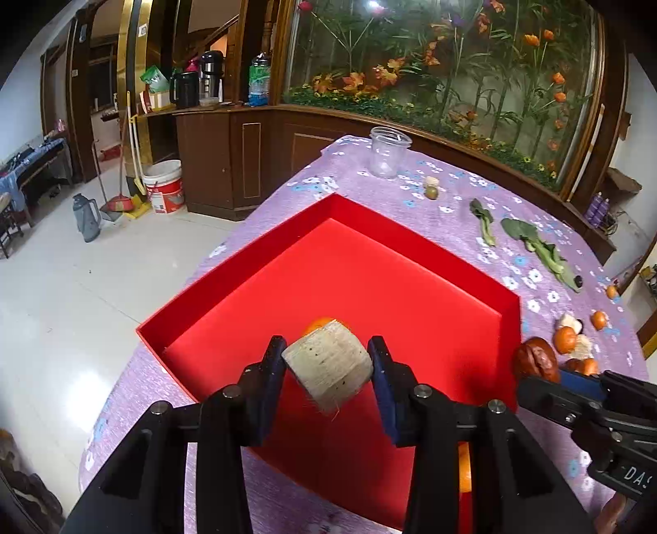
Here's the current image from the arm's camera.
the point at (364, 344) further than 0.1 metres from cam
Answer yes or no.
yes
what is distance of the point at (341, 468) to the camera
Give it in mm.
approximately 117 millimetres
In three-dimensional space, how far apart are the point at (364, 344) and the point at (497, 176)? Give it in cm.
approximately 139.3 centimetres
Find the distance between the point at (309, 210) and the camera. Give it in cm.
approximately 24.3 centimetres
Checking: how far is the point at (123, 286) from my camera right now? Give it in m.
approximately 1.060 metres
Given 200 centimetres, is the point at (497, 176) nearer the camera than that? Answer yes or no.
yes
